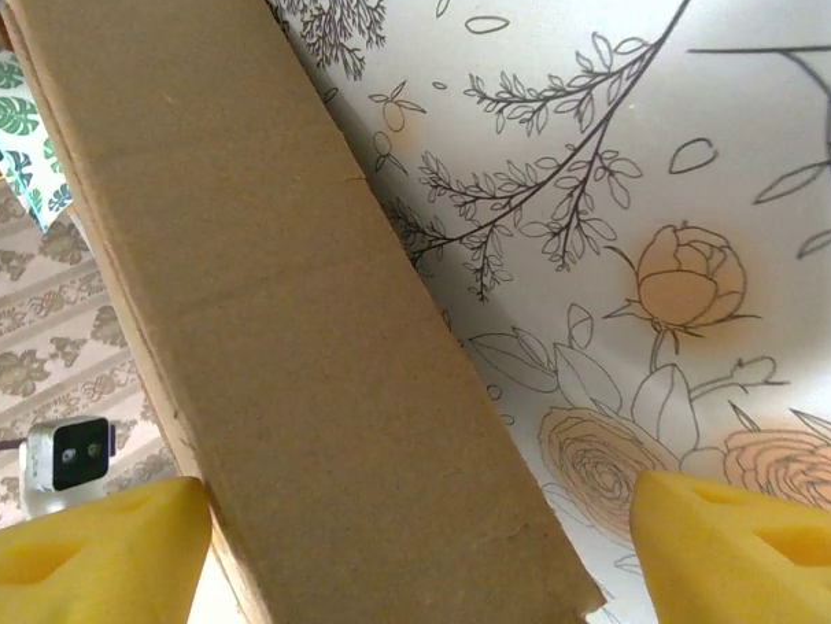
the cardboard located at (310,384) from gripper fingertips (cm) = 3
